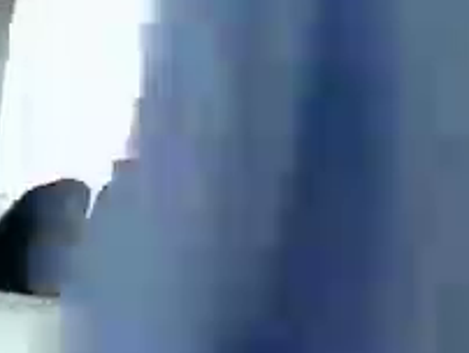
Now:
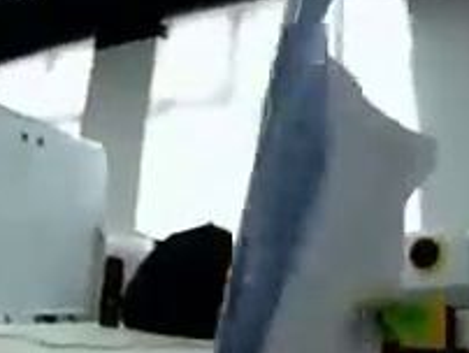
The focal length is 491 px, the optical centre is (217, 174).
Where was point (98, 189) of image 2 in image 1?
out of view
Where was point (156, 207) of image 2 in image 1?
[14, 166]
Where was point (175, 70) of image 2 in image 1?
[34, 24]
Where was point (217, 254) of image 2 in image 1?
[74, 210]
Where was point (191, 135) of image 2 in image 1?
[50, 90]
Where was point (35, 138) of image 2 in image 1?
out of view
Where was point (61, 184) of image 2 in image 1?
out of view
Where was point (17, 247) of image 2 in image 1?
out of view
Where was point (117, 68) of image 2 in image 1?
out of view
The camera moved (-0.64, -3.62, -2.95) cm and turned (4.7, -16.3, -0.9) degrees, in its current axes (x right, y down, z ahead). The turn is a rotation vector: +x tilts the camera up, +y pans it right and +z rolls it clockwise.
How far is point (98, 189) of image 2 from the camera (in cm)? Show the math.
Match in image 1: out of view, so can't triangulate
Depth ≈ 170.6 cm
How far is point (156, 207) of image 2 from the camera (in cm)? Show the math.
Match in image 1: (14, 166)
Lens distortion: too large to triangulate
Depth ≈ 313.5 cm
